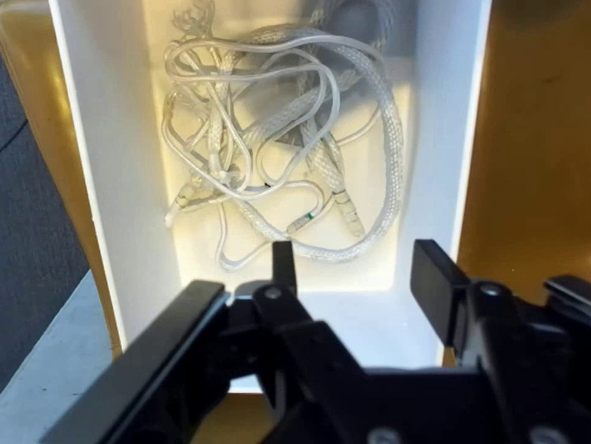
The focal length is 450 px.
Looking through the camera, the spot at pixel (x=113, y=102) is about 38.3 centimeters away.
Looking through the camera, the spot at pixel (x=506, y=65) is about 48.3 centimeters away.
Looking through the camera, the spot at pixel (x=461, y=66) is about 33.7 centimeters away.
